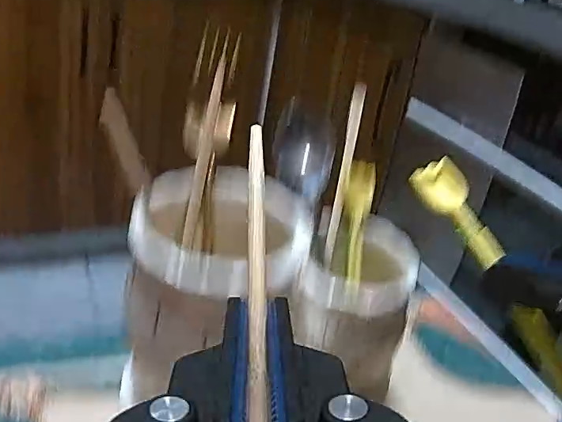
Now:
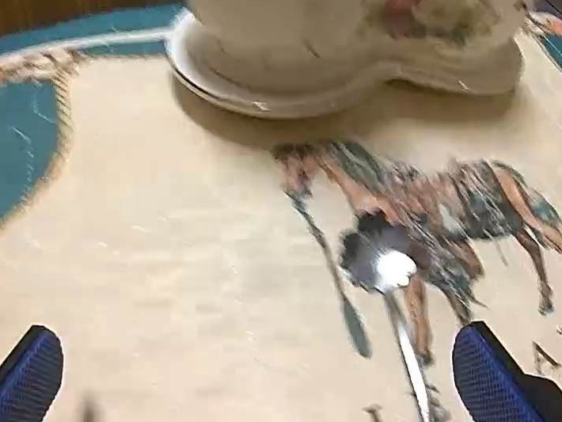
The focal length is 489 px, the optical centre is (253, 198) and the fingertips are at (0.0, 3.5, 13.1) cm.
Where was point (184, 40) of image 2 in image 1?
[131, 389]
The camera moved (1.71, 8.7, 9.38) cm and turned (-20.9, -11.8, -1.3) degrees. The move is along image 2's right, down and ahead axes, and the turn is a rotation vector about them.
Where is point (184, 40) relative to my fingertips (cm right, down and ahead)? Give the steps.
Same point in image 1: (131, 389)
Lens distortion: too large to triangulate
Estimated depth ≈ 21.7 cm
Right of the camera ≈ -3.2 cm
Down from the camera ≈ -7.3 cm
Offset = (right, down, depth) - fingertips = (-3.2, -7.3, 21.7) - (0.0, 3.5, 13.1) = (-3.2, -10.8, 8.6) cm
Would the fingertips close on that exact spot? no
